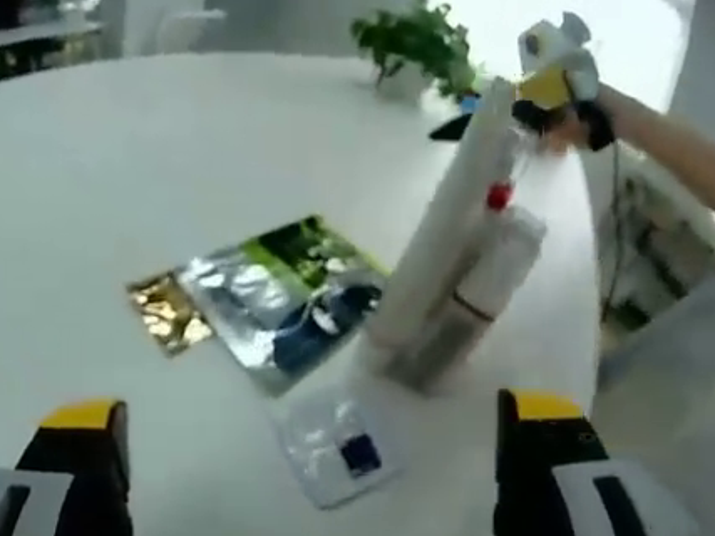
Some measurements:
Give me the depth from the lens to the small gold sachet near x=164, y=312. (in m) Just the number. 0.211
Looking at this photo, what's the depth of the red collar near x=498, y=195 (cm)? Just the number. 18.9
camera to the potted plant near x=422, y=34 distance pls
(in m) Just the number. 0.791
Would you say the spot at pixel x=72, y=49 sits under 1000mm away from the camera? No
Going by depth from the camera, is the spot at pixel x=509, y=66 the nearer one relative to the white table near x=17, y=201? No
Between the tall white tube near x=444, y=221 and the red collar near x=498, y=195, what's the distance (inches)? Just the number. 2.3
